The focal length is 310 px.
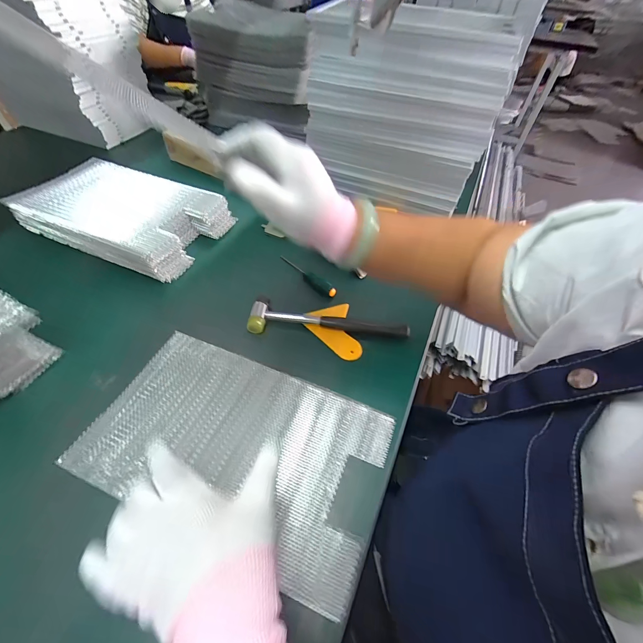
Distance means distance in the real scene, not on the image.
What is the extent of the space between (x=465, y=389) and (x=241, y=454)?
1.715 ft

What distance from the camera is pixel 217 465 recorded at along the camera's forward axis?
0.34 m

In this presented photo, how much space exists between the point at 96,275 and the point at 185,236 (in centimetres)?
16.2

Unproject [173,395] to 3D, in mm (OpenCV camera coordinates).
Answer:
(-187, 93, 394)

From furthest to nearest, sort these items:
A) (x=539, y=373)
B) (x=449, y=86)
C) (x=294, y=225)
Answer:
(x=449, y=86) > (x=294, y=225) > (x=539, y=373)

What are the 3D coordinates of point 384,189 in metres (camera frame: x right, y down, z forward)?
(0.131, -0.274, 0.648)

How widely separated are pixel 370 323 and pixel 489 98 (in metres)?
0.41

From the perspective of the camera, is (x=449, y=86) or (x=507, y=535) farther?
(x=449, y=86)

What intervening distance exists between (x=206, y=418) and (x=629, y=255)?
40.8cm

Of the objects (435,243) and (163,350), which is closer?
(435,243)

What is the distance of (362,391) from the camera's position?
46.5cm

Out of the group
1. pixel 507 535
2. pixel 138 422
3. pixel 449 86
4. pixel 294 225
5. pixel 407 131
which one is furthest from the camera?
pixel 407 131

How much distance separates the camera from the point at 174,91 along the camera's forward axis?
104.1 centimetres

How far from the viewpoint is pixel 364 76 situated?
1.725 feet

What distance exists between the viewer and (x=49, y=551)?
37.6cm

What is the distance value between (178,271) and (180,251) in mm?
36

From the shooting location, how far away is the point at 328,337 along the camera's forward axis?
1.518 feet

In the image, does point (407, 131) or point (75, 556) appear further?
point (407, 131)

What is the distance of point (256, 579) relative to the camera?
190 mm

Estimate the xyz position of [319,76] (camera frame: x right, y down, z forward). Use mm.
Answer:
(-3, -440, 560)

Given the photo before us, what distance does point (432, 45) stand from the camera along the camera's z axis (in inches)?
18.76

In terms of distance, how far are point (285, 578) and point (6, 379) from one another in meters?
0.39

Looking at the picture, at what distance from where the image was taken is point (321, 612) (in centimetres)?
27.8
